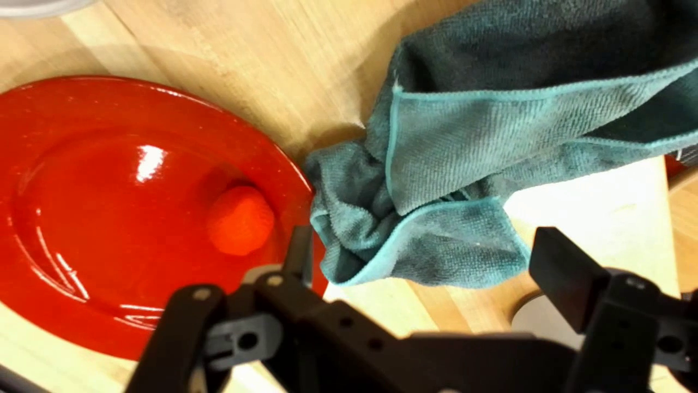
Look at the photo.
between pixel (479,329) and pixel (486,206) which is further from camera
Answer:
It would be pixel (479,329).
between pixel (126,102) and pixel (271,333) which is further from camera
Answer:
It would be pixel (126,102).
between pixel (587,295) and pixel (84,355) which is further from camera
Answer:
It would be pixel (84,355).
Pixel (631,192) closer than 0.5 m to the lens?
Answer:
Yes.
How far is pixel (587,295) away from pixel (479,329)?
Answer:
Around 0.279 m.
